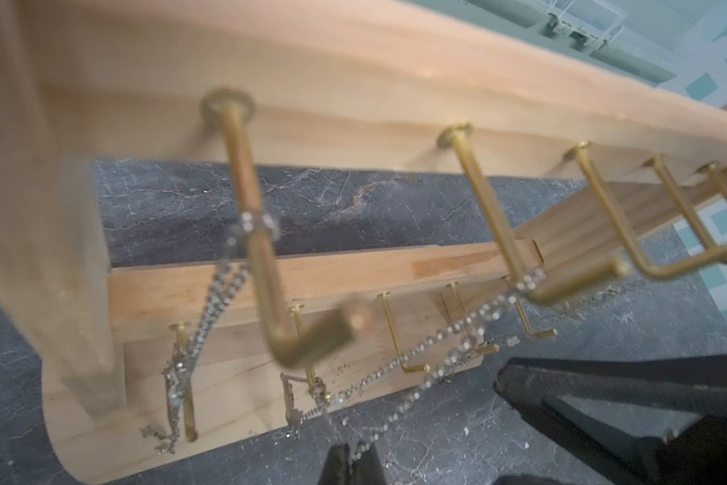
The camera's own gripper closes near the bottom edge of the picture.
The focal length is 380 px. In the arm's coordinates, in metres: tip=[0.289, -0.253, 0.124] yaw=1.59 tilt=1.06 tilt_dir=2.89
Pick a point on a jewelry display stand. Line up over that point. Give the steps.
Jewelry display stand: at (331, 64)
Going straight down, the gripper lands at: (251, 482)
Error right in the image ≈ -0.035 m, ignoring height (the point only appears right of the landing spot because of the viewpoint)
Error up in the image ≈ 0.039 m
Image right, in the arm's axes = (cos(yaw), sin(yaw)) = (cos(1.59), sin(1.59)) = (-0.019, 1.000)
Image up, in the arm's axes = (-sin(yaw), cos(yaw)) = (-1.000, -0.019)
Move = error right × image right + error up × image up = -0.035 × (-0.019, 1.000) + 0.039 × (-1.000, -0.019) = (-0.038, -0.036) m
Target = tip + move = (0.289, -0.253) + (-0.038, -0.036) = (0.251, -0.289) m
Length of the move = √((-0.038)² + (-0.036)²) = 0.052 m
Lined up already (within 0.02 m)? 0.052 ≥ 0.02, so no
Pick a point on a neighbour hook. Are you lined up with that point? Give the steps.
Neighbour hook: at (505, 235)
Going straight down, the gripper lands at: (251, 482)
Error right in the image ≈ -0.001 m
Error up in the image ≈ 0.029 m
Image right, in the arm's axes = (cos(yaw), sin(yaw)) = (cos(1.59), sin(1.59)) = (-0.019, 1.000)
Image up, in the arm's axes = (-sin(yaw), cos(yaw)) = (-1.000, -0.019)
Move = error right × image right + error up × image up = -0.001 × (-0.019, 1.000) + 0.029 × (-1.000, -0.019) = (-0.029, -0.002) m
Target = tip + move = (0.289, -0.253) + (-0.029, -0.002) = (0.260, -0.255) m
Length of the move = √((-0.029)² + (-0.002)²) = 0.029 m
Lined up (within 0.02 m)? 0.029 ≥ 0.02, so no
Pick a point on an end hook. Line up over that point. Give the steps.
End hook: at (255, 257)
Going straight down, the gripper lands at: (251, 482)
Error right in the image ≈ -0.040 m
Error up in the image ≈ 0.016 m
Image right, in the arm's axes = (cos(yaw), sin(yaw)) = (cos(1.59), sin(1.59)) = (-0.019, 1.000)
Image up, in the arm's axes = (-sin(yaw), cos(yaw)) = (-1.000, -0.019)
Move = error right × image right + error up × image up = -0.040 × (-0.019, 1.000) + 0.016 × (-1.000, -0.019) = (-0.015, -0.040) m
Target = tip + move = (0.289, -0.253) + (-0.015, -0.040) = (0.274, -0.293) m
Length of the move = √((-0.015)² + (-0.040)²) = 0.043 m
Lined up already (within 0.02 m)? 0.043 ≥ 0.02, so no
